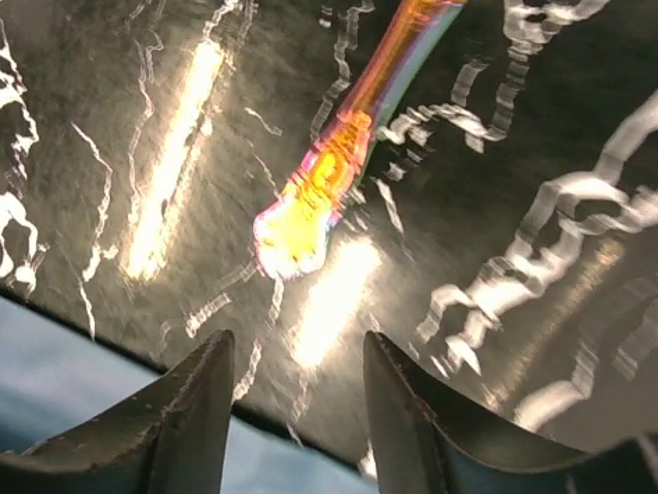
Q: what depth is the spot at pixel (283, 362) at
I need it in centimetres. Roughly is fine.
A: 22
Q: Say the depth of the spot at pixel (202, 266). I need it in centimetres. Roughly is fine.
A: 21
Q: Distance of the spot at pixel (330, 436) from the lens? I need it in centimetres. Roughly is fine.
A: 23
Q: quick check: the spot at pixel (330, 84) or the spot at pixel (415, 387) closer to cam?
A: spot at pixel (415, 387)
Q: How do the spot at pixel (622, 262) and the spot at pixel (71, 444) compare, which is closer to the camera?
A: spot at pixel (71, 444)
